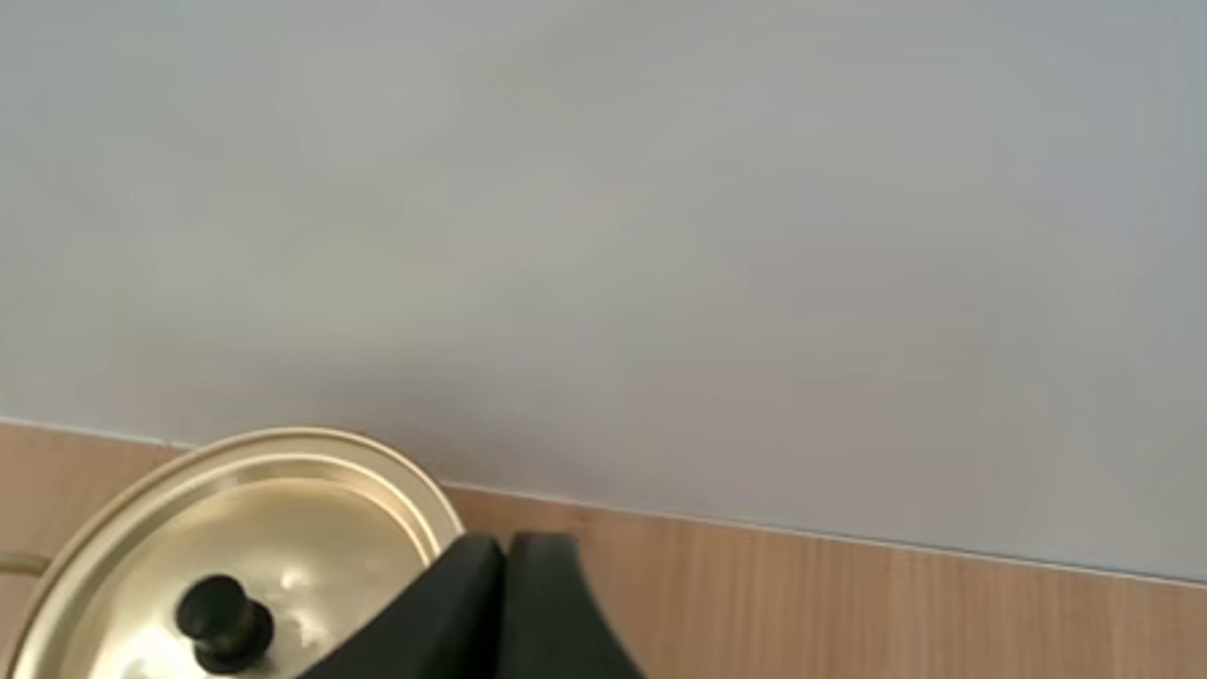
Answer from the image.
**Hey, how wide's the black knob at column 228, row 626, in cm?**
around 3 cm

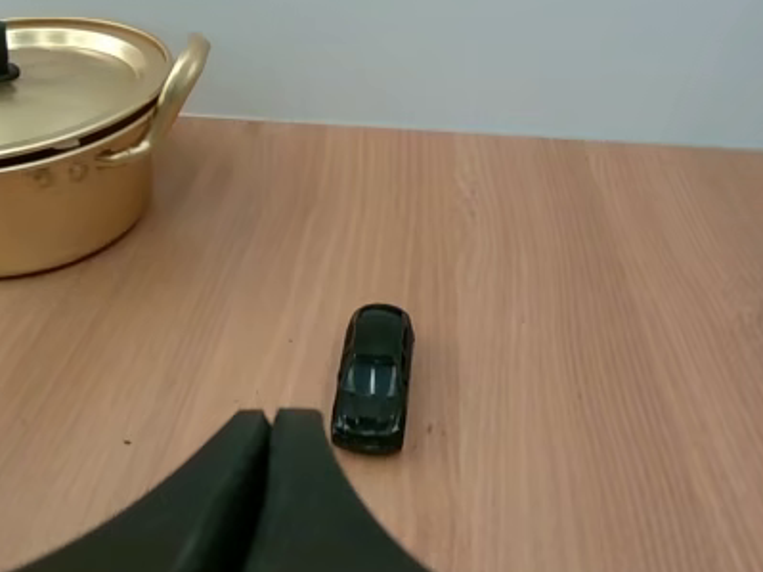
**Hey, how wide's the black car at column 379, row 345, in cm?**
around 3 cm

